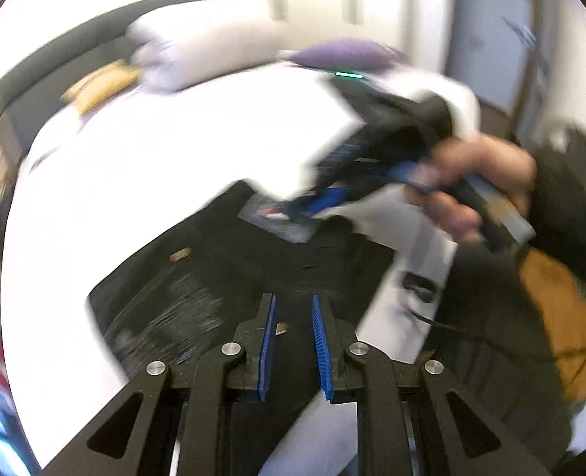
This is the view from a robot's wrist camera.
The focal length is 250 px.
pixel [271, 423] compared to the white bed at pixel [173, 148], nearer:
pixel [271, 423]
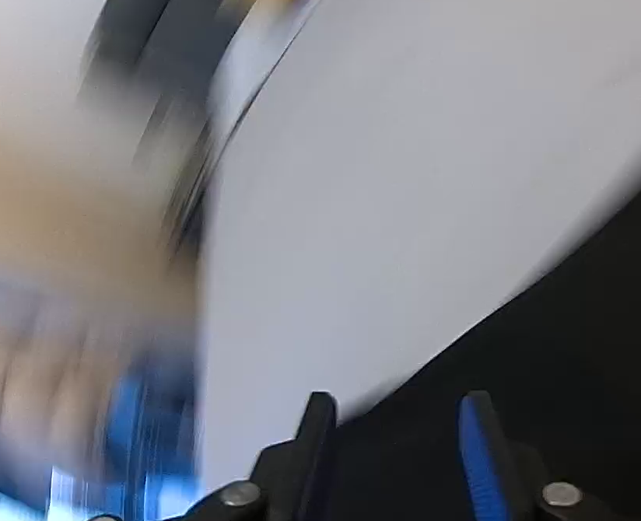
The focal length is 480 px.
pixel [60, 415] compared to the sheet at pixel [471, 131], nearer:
sheet at pixel [471, 131]
